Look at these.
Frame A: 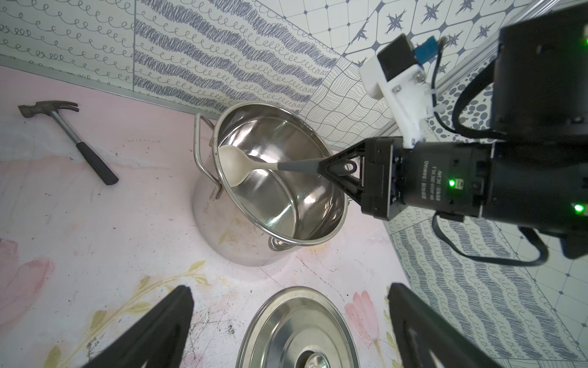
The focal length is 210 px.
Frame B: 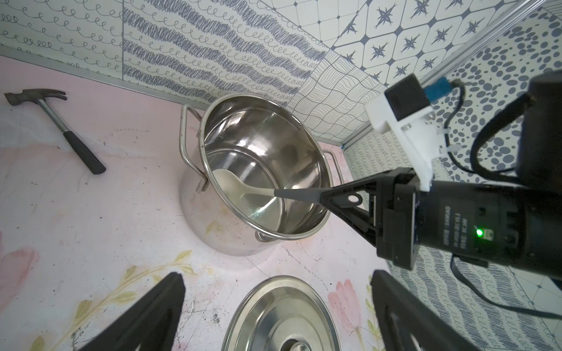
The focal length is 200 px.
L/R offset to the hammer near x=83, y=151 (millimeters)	315 left
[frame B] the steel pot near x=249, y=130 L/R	left
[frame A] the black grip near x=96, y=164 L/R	left
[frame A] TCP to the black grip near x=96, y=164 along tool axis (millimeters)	246
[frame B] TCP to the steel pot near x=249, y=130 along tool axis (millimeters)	386
